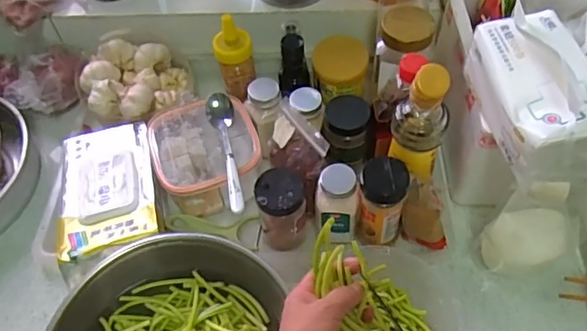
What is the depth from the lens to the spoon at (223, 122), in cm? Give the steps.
Edges: (213, 93), (243, 209)
Real size across the line of sight ≈ 14.9 cm
Apparent size = √((243 - 213)² + (209 - 93)²) = 120 px
Focal length ≈ 510 px
Distance = focal length × real size / apparent size = 510 × 14.9 / 120 = 63.3 cm
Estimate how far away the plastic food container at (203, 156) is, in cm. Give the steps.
Edges: (186, 104), (222, 210)
Real size across the line of sight ≈ 15.5 cm
Apparent size = √((222 - 186)² + (210 - 104)²) = 112 px
Distance = focal length × real size / apparent size = 510 × 15.5 / 112 = 70.6 cm
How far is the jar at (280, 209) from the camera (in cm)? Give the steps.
Edges: (275, 167), (285, 251)
Real size across the line of sight ≈ 10.4 cm
Apparent size = √((285 - 275)² + (251 - 167)²) = 85 px
Distance = focal length × real size / apparent size = 510 × 10.4 / 85 = 62.4 cm
